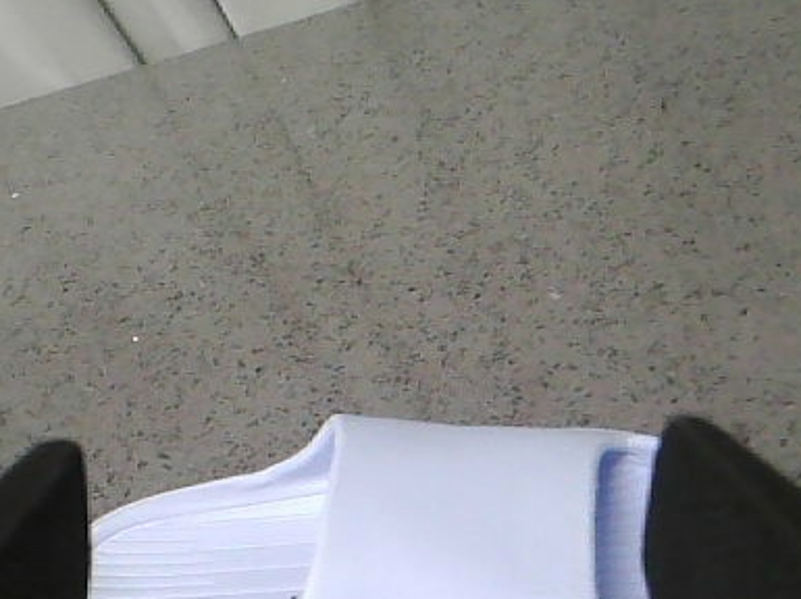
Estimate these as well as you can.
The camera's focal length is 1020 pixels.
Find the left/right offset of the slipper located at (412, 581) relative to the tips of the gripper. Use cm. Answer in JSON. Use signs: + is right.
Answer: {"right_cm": 1.2}
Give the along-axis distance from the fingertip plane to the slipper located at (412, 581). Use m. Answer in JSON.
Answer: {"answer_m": 0.120}
